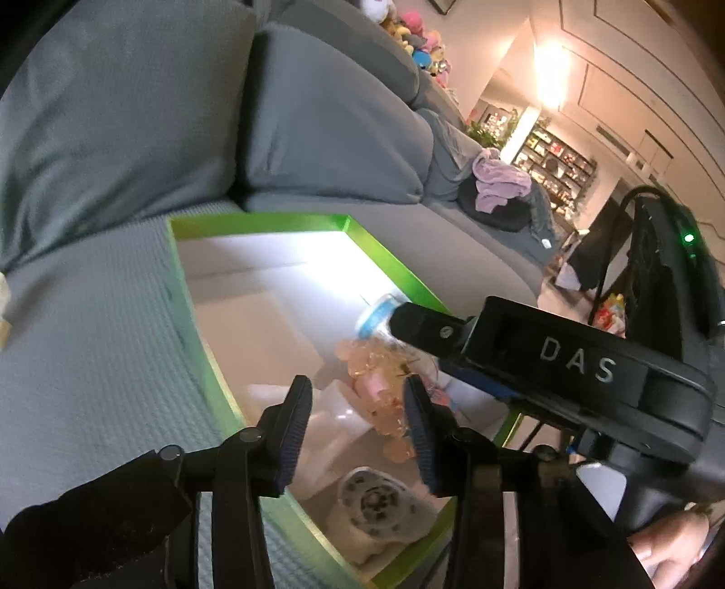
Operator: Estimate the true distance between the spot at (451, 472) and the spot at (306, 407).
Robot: about 5.8 centimetres
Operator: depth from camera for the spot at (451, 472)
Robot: about 6.6 centimetres
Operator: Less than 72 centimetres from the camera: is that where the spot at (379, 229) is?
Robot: yes
